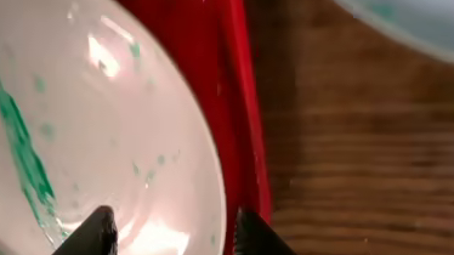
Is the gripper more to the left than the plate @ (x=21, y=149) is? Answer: no
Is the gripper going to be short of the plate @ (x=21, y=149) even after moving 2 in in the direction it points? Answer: yes
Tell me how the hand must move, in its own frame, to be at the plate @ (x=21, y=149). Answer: left 3.2 in, down 1.9 in, forward 4.0 in
